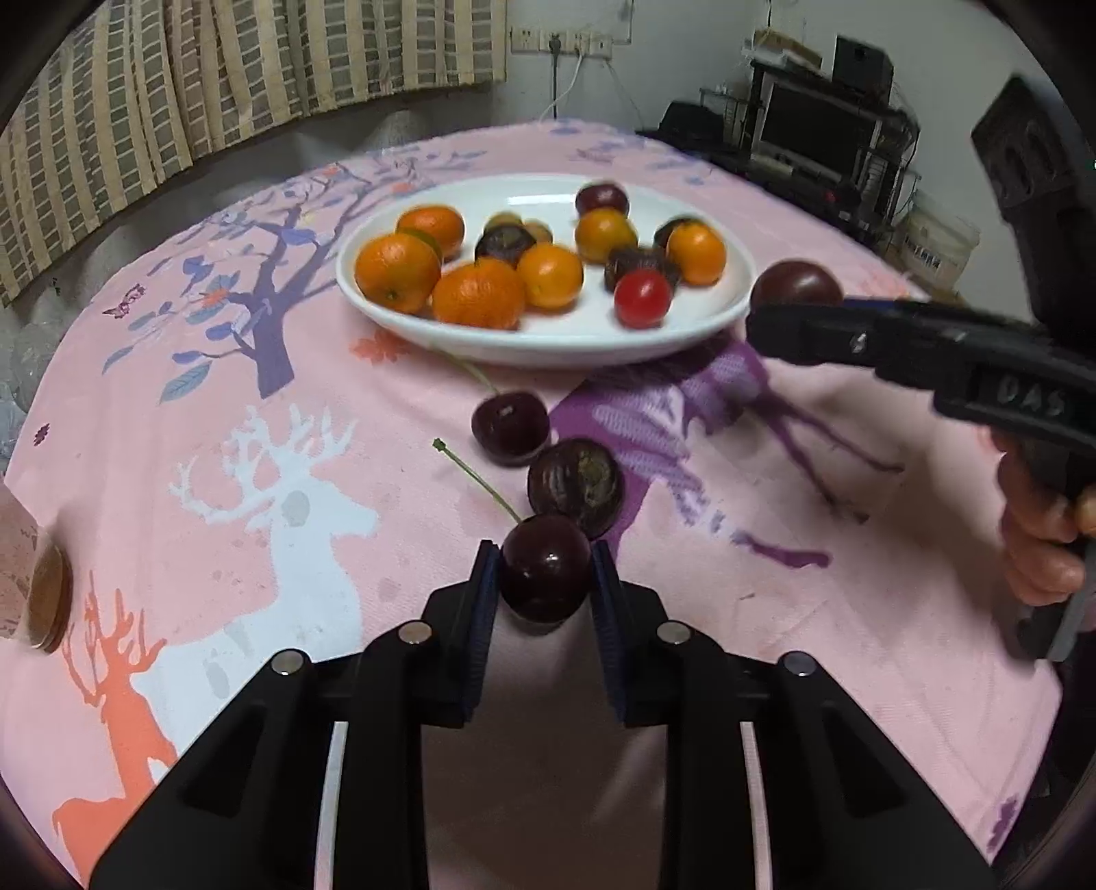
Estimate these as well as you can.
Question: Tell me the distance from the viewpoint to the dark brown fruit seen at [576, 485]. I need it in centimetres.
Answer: around 13.5 centimetres

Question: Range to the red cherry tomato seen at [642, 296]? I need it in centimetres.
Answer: around 19.1 centimetres

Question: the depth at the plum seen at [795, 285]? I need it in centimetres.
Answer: around 11.4 centimetres

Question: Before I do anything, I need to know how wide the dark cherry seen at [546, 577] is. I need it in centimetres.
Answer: around 2.4 centimetres

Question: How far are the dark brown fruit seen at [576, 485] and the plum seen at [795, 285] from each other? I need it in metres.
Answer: around 0.101 metres

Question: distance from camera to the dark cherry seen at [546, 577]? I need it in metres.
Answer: around 0.102 metres

